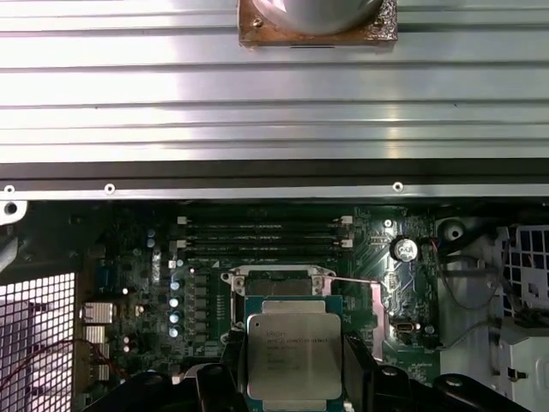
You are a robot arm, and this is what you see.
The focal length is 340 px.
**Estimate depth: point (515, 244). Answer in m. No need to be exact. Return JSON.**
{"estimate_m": 0.29}

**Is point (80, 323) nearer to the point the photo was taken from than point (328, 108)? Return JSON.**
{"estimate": true}

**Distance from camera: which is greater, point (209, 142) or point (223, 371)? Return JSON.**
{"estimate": "point (209, 142)"}

